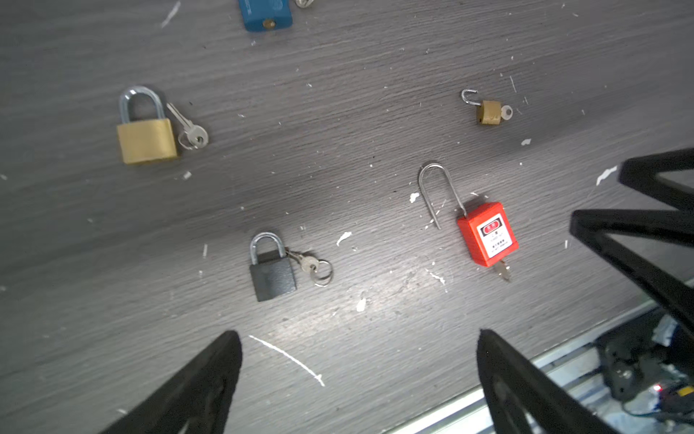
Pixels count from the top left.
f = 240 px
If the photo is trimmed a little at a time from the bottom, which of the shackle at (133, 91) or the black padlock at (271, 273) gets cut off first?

The black padlock

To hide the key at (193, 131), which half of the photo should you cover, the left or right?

Left

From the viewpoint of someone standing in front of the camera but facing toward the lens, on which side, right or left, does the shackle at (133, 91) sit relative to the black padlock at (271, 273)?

Right

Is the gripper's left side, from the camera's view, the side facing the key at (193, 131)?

Yes

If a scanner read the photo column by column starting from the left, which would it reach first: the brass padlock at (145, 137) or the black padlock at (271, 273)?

The brass padlock

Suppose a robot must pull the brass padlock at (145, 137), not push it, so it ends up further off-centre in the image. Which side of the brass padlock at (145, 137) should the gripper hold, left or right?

Left

